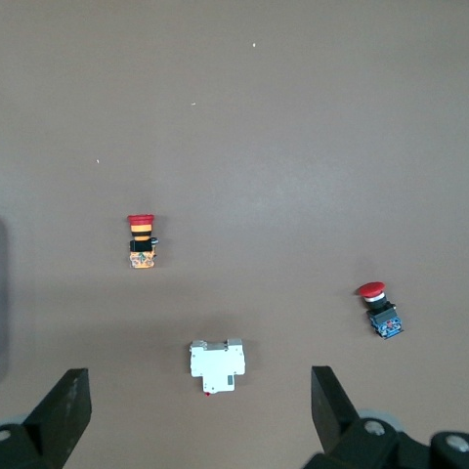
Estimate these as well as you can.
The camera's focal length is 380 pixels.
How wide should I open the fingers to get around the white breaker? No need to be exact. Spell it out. Eight centimetres
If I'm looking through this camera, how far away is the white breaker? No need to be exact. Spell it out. Fifty-four centimetres
